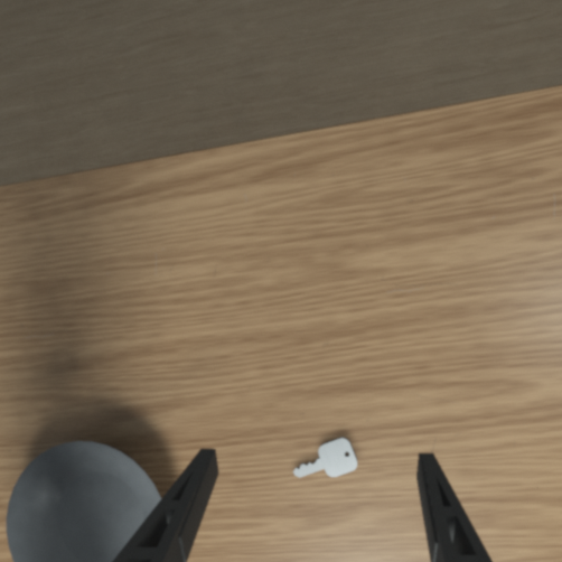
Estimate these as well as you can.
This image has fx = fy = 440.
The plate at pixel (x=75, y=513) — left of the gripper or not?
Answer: Yes
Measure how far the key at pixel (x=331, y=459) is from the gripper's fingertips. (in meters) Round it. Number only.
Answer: 0.21
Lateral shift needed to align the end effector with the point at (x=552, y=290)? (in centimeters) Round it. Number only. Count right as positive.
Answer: 16
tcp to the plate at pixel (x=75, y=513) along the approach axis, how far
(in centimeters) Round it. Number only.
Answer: 15
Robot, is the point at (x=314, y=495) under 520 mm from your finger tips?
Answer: Yes
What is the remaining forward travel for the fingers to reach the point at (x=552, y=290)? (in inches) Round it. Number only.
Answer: 7
